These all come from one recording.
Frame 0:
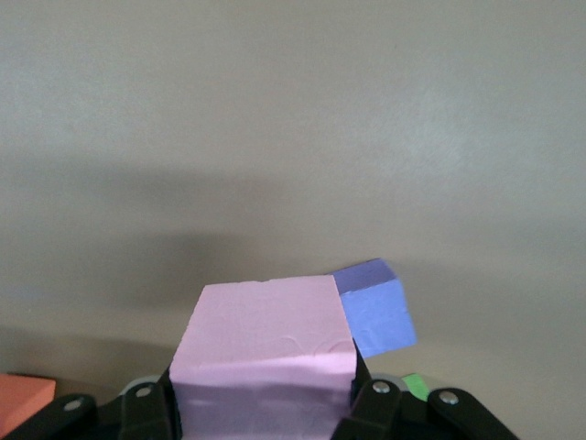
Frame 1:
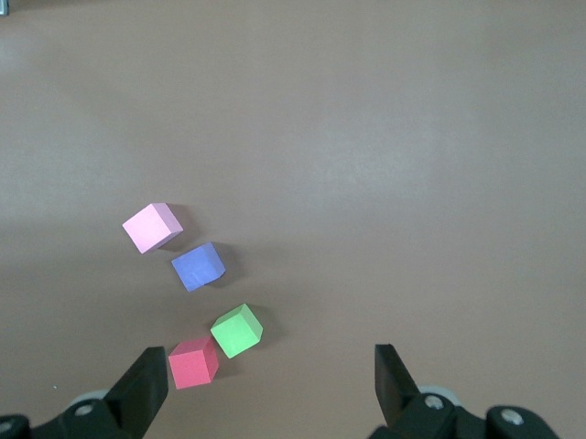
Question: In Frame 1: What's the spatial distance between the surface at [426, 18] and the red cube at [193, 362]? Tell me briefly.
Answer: Roughly 70.1 cm in a straight line.

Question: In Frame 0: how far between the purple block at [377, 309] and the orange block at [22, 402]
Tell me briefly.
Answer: Just about 31.9 cm.

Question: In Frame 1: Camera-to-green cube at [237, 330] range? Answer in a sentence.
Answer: Its depth is about 58.5 cm.

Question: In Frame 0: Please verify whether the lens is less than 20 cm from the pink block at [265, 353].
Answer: yes

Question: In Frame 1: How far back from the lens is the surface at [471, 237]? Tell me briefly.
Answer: Close to 61.8 cm.

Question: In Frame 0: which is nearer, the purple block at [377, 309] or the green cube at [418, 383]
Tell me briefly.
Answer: The purple block, by the look of it.

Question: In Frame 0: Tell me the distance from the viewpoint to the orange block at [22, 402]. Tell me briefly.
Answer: Roughly 30.9 cm.

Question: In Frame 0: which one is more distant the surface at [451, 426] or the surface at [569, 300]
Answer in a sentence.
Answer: I'd go with the surface at [569, 300].

